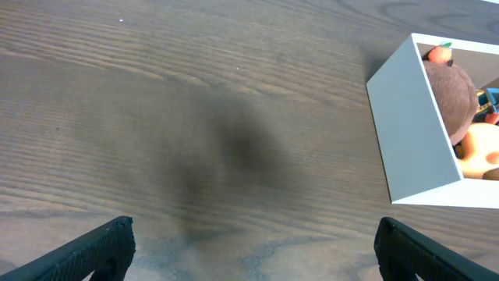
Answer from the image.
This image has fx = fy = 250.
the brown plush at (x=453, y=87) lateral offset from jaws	right 22.7 centimetres
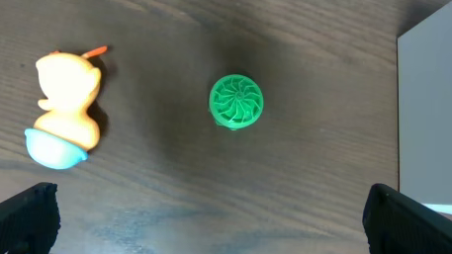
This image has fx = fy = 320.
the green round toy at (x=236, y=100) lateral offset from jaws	right 2.8 centimetres
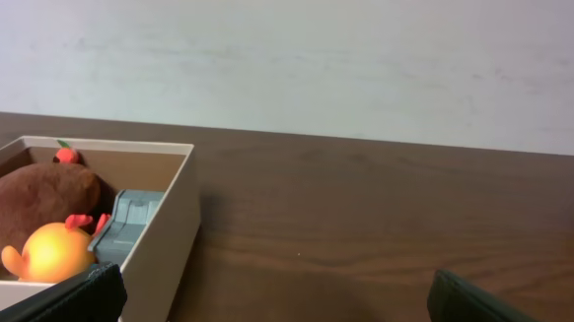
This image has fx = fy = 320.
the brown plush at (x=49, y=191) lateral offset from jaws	left 19.3 centimetres
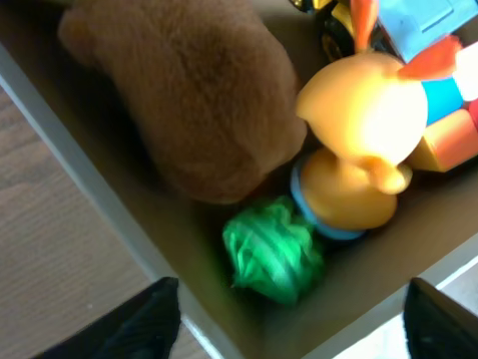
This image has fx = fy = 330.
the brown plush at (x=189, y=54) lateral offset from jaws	left 3.0 centimetres
